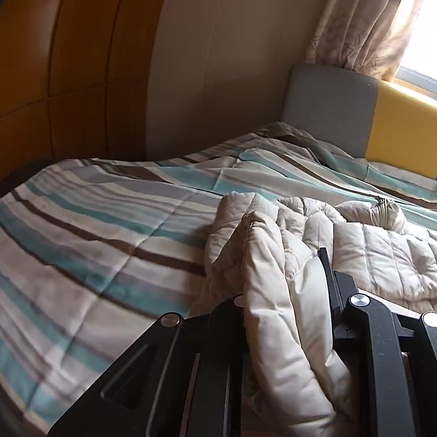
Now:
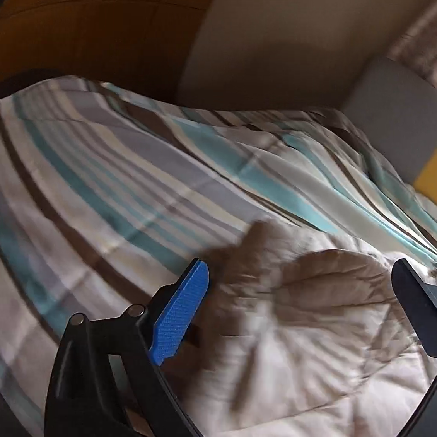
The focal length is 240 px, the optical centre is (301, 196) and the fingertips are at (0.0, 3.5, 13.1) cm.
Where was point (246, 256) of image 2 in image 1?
[221, 215]
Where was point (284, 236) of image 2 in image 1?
[239, 198]
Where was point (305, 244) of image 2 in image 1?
[255, 199]
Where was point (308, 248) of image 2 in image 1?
[258, 200]
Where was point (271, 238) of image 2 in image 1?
[232, 201]
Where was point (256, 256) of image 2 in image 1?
[226, 212]
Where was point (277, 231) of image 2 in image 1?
[235, 197]
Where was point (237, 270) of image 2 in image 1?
[218, 225]
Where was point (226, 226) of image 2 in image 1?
[210, 213]
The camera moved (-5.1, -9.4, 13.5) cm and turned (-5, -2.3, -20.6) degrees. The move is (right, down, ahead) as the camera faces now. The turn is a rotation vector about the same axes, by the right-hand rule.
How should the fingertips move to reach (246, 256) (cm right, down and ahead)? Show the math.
In image 1: (221, 215)
Lens distortion: small
With the camera's turn undone = (221, 215) rotated by (5, 2.3, 20.6) degrees = (233, 167)
Parallax in y = 167 − 256 = -89 px
Pixels from centre = 167 − 196 = -29 px
Depth = (focal length × move down − pixels from centre × move ahead) / parallax = (240 × (-9.4) − (-29) × 13.5) / (-89) = (-2256 − (-391.5)) / (-89) = -1864.5 / (-89) = 20.9 cm
Right of the camera ≈ -5.0 cm
Down from the camera ≈ 5.5 cm
Offset = (right, down, depth) − fingertips = (-5.0, 5.5, 20.9) − (0.0, 3.5, 13.1) = (-5.0, 2.0, 7.8) cm
Between the fingers? no
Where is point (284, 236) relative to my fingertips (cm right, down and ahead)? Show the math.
In image 1: (239, 198)
Lens distortion: small
With the camera's turn undone = (239, 198) rotated by (5, 2.3, 20.6) degrees = (256, 157)
Parallax in y = 157 − 236 = -79 px
Pixels from centre = 157 − 196 = -39 px
Depth = (focal length × move down − pixels from centre × move ahead) / parallax = (240 × (-9.4) − (-39) × 13.5) / (-79) = (-2256 − (-526.5)) / (-79) = -1729.5 / (-79) = 21.9 cm
Right of the camera ≈ -1.7 cm
Down from the camera ≈ 3.7 cm
Offset = (right, down, depth) − fingertips = (-1.7, 3.7, 21.9) − (0.0, 3.5, 13.1) = (-1.7, 0.2, 8.8) cm
Between the fingers? no
